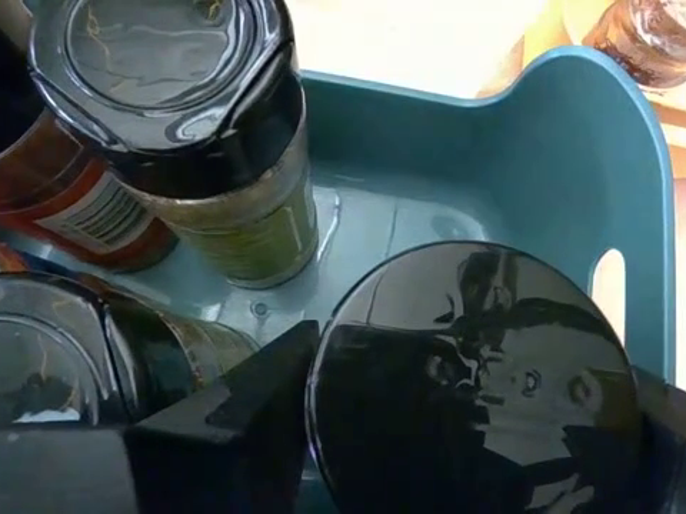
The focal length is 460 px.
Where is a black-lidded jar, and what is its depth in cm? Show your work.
Position in the image: (470, 379)
Edge pixels: (310, 377), (632, 377)
Span in pixels = 632 - 310 = 322 px
Real span ≈ 4.2 cm
Distance = focal length · real span / span in pixels = 460 · 4.2 / 322 = 6.0 cm
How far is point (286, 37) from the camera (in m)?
0.077
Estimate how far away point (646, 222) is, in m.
0.110
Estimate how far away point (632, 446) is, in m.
0.062
